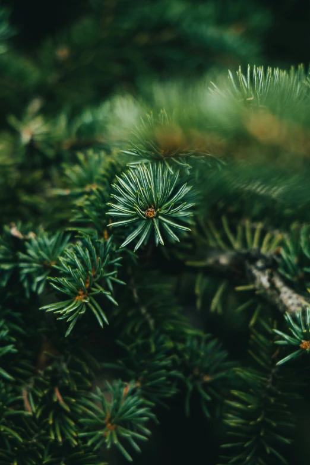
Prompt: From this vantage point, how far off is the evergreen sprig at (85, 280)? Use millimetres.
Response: 235 mm

